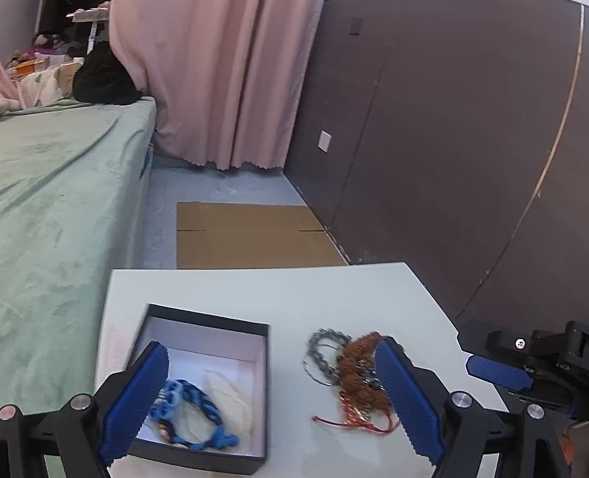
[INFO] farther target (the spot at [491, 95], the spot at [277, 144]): the spot at [277, 144]
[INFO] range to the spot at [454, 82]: 0.70 m
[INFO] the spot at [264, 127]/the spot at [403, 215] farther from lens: the spot at [264, 127]
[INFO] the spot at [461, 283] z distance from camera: 0.72 m
